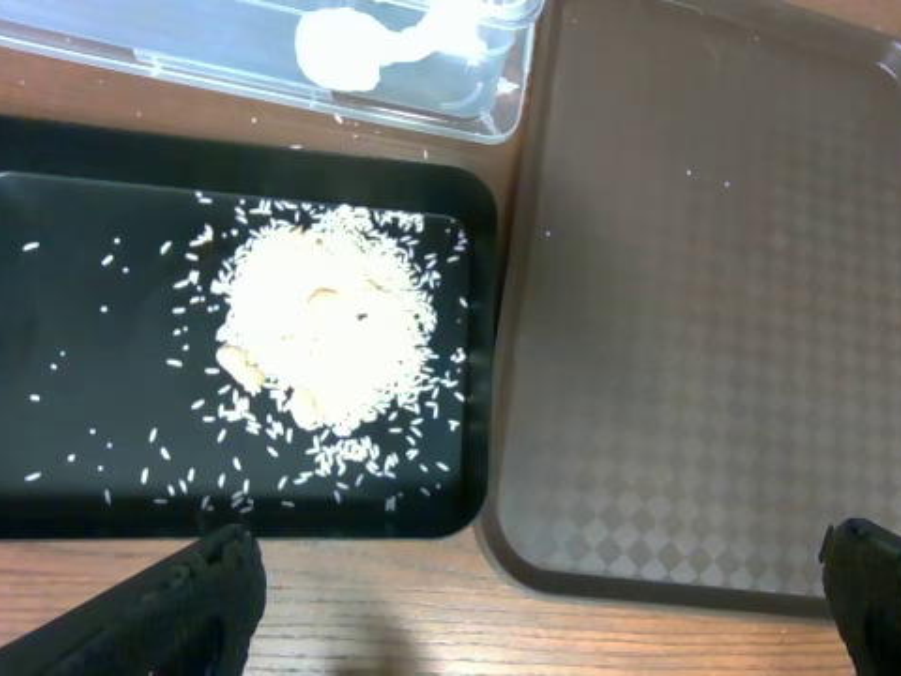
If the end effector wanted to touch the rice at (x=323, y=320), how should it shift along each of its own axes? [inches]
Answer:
Left: 4.4 inches, down: 2.3 inches, forward: 8.5 inches
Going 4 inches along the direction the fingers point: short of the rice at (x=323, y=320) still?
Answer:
Yep
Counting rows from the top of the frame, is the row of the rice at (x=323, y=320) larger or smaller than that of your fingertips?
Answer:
Smaller
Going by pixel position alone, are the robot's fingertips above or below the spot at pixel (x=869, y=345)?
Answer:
Below
